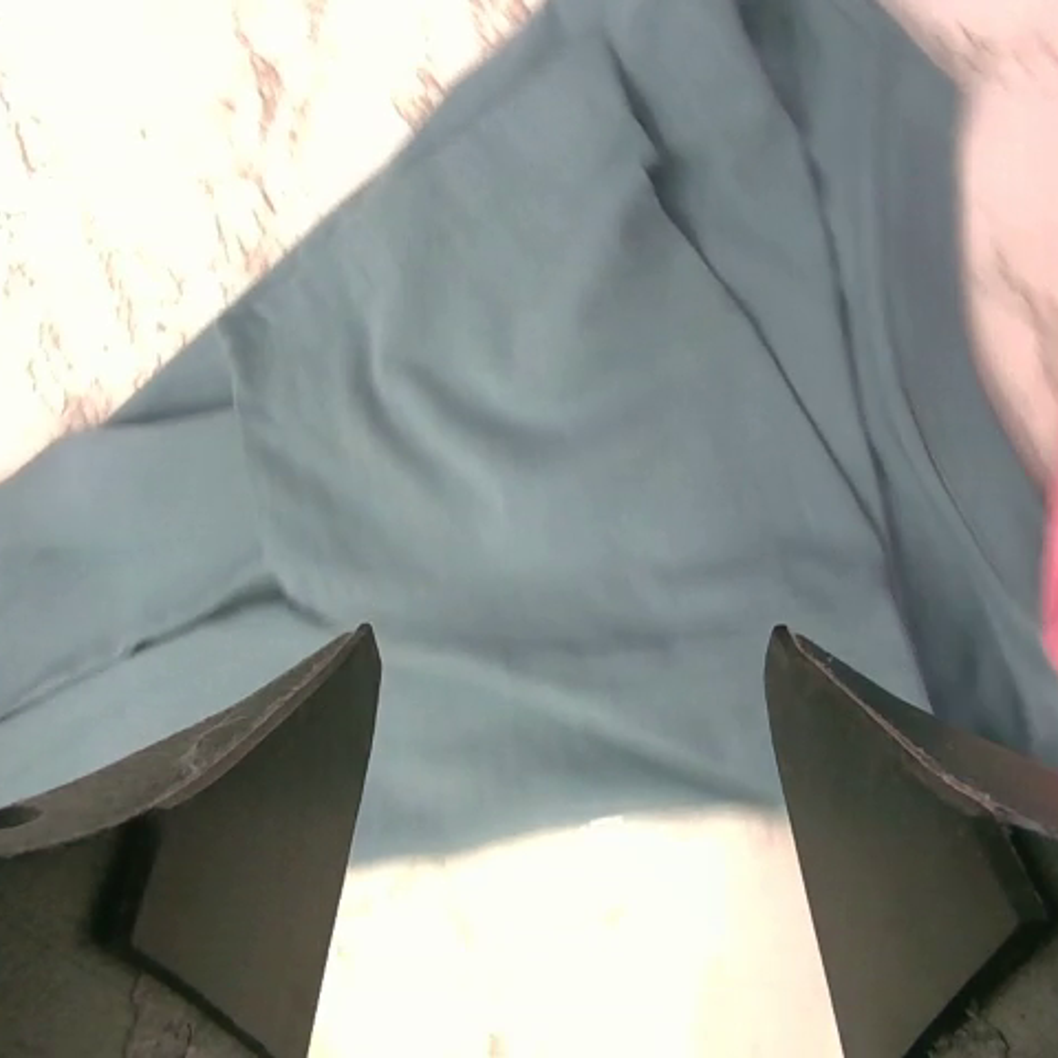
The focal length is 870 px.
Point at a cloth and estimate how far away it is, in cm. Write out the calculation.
Position in the image: (483, 430)
Edges: (428, 123), (504, 833)
Apparent size = √((504 − 428)² + (833 − 123)²) = 714 px
True size ≈ 26.9 cm
Distance from the camera = focal length × true size ÷ apparent size = 870 × 26.9 ÷ 714 = 32.8 cm
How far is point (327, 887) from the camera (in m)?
0.118
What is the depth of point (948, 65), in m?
0.241
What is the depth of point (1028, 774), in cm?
8.5
